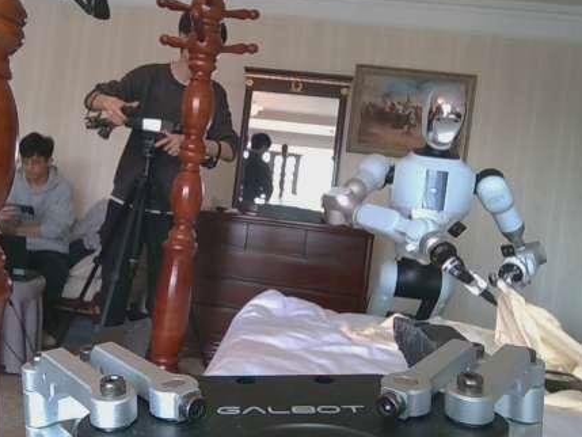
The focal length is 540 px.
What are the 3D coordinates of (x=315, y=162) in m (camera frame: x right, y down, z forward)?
(0.163, -0.389, 3.702)

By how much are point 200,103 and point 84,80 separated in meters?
2.852

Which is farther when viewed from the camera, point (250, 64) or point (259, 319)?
point (250, 64)

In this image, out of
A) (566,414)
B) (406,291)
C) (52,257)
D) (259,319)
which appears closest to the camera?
(566,414)

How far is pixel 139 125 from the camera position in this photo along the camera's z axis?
2.133m

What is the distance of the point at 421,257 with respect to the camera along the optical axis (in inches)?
77.88

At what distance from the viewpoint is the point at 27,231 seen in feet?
9.922

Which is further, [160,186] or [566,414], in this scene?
[160,186]

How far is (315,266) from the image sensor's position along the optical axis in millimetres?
3281

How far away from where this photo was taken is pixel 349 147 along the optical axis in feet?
12.241

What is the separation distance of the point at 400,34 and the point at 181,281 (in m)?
2.970

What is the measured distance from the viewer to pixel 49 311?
305.2 cm

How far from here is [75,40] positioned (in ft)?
12.437

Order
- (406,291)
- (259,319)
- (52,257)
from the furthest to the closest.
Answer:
(52,257) > (406,291) > (259,319)

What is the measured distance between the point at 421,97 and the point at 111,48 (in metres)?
2.238

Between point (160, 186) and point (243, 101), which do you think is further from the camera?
point (243, 101)

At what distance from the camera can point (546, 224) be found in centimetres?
373.1

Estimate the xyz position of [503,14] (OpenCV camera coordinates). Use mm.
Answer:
(1444, -1395, 3727)

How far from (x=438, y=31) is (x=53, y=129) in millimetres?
2836

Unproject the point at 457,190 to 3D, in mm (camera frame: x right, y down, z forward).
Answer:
(578, -98, 1916)

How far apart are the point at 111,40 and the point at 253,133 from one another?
1.270 m

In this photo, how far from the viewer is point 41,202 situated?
10.116ft

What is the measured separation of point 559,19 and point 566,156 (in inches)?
36.54
